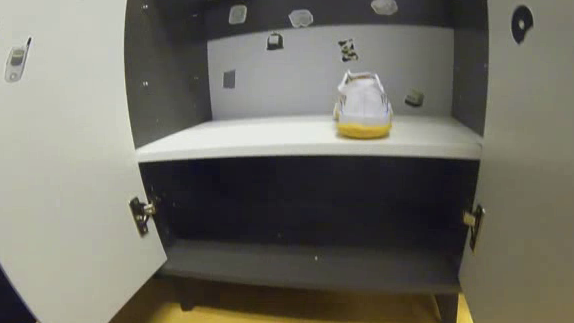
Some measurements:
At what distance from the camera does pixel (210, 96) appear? 68.7 centimetres
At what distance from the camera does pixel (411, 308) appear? 45.8 centimetres
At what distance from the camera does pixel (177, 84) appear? 56.0 centimetres
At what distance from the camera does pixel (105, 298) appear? 33.2 centimetres
